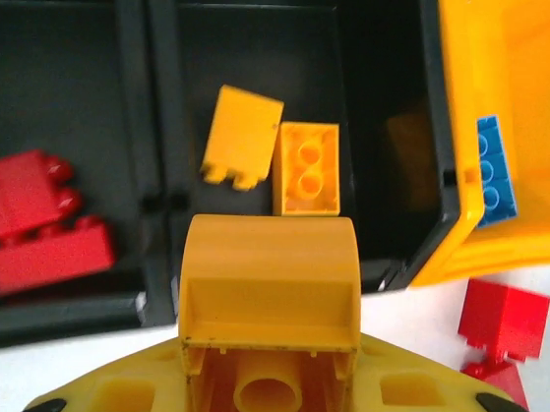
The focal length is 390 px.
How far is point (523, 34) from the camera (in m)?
0.244
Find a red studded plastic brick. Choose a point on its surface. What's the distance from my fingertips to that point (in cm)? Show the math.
Where the fingertips would meet: pixel (269, 355), depth ≈ 9.4 cm
Red studded plastic brick: pixel (504, 318), depth ≈ 22.3 cm
Ahead = object depth − fingertip depth = 22.3 − 9.4 = 12.9 cm
Right of the fingertips ≈ 13.9 cm
Down from the fingertips ≈ 2.7 cm
Total distance = √(ahead² + right² + down²) = √(12.9² + 13.9² + 2.7²) = 19.2 cm
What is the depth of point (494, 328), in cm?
22.6
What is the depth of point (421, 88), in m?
0.165
